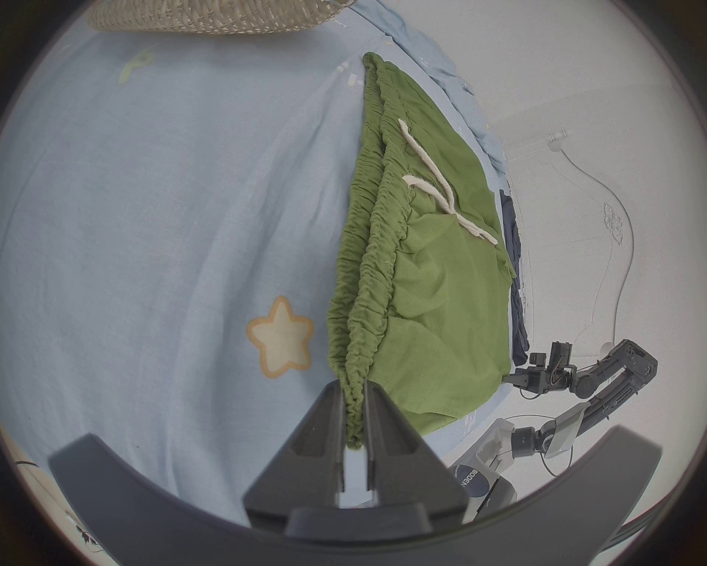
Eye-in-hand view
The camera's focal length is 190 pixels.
Guess how far the point at (433, 319) is from the lens. -> Roughly 14 centimetres
Which has the larger distance to the camera, the point at (495, 178) or the point at (253, 337)? -> The point at (495, 178)
Find the distance between the point at (234, 245) and the camera. -> Roughly 8 centimetres
depth of the point at (242, 176) -> Roughly 8 centimetres
Using depth, how far is the point at (495, 178) from the point at (256, 119)? -> Roughly 86 centimetres
Work out how far the point at (256, 119) is from the camera's viewpoint. -> Roughly 8 centimetres
how far is it the point at (288, 191) to the point at (253, 337) -> Roughly 8 centimetres
what is distance of the point at (288, 191) to the camera -> Roughly 10 centimetres
